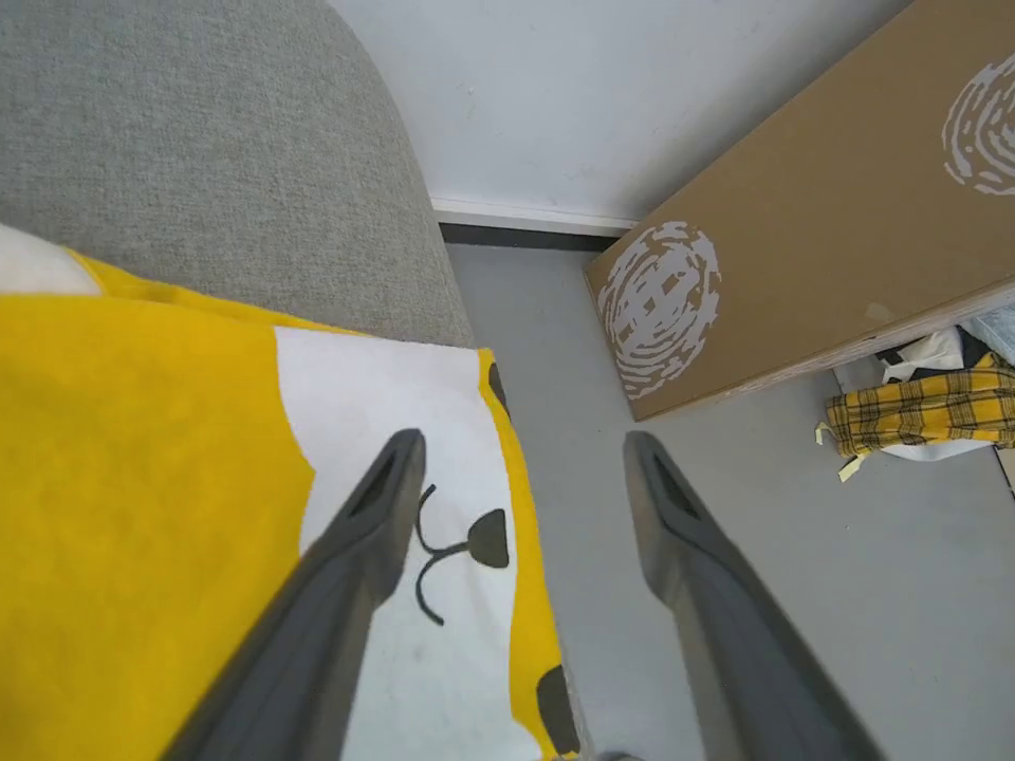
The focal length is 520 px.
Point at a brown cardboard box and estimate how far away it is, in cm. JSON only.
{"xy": [976, 167], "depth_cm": 40.0}
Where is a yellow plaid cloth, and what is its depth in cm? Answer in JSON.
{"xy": [878, 421], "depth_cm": 90.6}
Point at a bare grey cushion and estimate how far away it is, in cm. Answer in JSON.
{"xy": [172, 133], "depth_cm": 17.1}
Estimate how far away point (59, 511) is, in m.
0.097
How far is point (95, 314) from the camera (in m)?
0.115
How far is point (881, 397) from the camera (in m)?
0.900
